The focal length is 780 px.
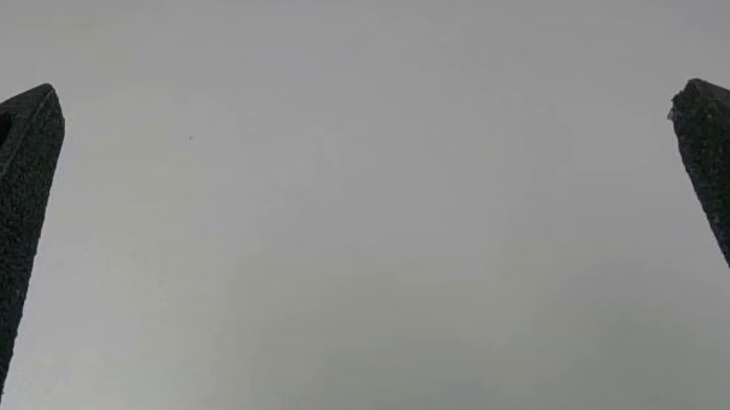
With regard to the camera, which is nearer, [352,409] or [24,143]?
[24,143]

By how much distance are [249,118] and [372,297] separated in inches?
4.03

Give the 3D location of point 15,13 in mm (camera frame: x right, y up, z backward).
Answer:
(-176, 96, -372)

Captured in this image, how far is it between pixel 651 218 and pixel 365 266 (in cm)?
10.6

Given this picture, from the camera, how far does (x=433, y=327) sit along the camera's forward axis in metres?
0.254

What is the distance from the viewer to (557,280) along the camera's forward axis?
0.268 metres

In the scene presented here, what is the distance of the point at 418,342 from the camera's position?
0.251 m

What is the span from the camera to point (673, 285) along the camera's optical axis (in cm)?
26.8

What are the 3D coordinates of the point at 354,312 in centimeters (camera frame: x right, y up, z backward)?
(-0.4, -3.4, -25.8)

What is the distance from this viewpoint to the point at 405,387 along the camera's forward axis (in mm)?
240

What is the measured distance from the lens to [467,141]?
314 millimetres

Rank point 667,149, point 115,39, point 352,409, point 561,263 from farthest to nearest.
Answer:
point 115,39 > point 667,149 > point 561,263 > point 352,409

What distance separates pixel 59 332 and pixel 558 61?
0.236m

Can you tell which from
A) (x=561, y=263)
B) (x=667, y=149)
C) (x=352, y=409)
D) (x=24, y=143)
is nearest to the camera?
(x=24, y=143)

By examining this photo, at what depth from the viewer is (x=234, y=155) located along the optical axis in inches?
12.06

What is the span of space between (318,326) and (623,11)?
0.763ft

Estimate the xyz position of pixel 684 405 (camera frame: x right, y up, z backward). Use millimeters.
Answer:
(93, -58, -239)

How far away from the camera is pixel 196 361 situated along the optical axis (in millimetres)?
244

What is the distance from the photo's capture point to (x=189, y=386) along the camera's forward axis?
23.8cm

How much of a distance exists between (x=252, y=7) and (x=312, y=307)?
7.17 inches

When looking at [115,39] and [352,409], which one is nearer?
[352,409]

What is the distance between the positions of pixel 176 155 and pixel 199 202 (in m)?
0.028

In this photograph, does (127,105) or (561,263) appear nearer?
(561,263)
